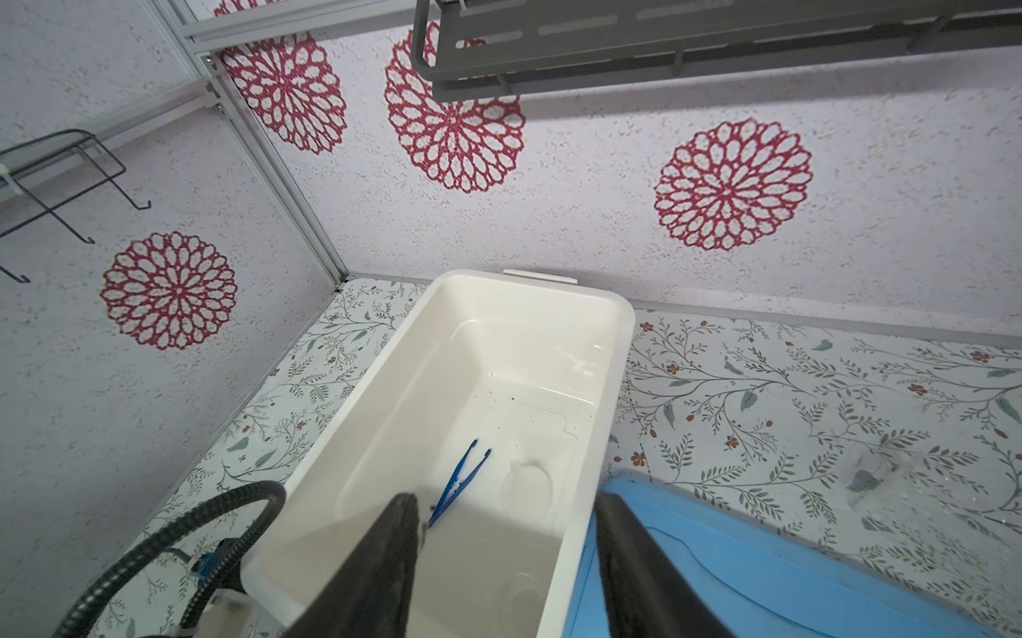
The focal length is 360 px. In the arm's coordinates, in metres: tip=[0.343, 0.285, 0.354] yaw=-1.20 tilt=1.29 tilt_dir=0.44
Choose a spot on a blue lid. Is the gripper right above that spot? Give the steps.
Blue lid: at (768, 583)
Spot straight below the gripper: (569, 620)
Error right in the image ≈ 0.164 m
Error up in the image ≈ 0.039 m
Image right, in the arm's axes = (cos(yaw), sin(yaw)) = (cos(-1.20), sin(-1.20)) = (0.362, -0.932)
Image up, in the arm's axes = (-sin(yaw), cos(yaw)) = (0.932, 0.362)
Move = error right × image right + error up × image up = 0.164 × (0.362, -0.932) + 0.039 × (0.932, 0.362) = (0.096, -0.139) m
Target = tip + move = (0.343, 0.285) + (0.096, -0.139) = (0.439, 0.146) m
Distance to move = √(0.096² + (-0.139)²) = 0.169 m
Lined up (within 0.02 m)? 0.169 ≥ 0.02, so no
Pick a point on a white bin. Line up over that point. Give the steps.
White bin: at (498, 366)
Spot straight below the gripper: (569, 620)
Error right in the image ≈ -0.079 m
Error up in the image ≈ 0.290 m
Image right, in the arm's axes = (cos(yaw), sin(yaw)) = (cos(-1.20), sin(-1.20)) = (0.362, -0.932)
Image up, in the arm's axes = (-sin(yaw), cos(yaw)) = (0.932, 0.362)
Move = error right × image right + error up × image up = -0.079 × (0.362, -0.932) + 0.290 × (0.932, 0.362) = (0.242, 0.179) m
Target = tip + move = (0.343, 0.285) + (0.242, 0.179) = (0.585, 0.464) m
Distance to move = √(0.242² + 0.179²) = 0.301 m
Already lined up (within 0.02 m)? 0.301 ≥ 0.02, so no
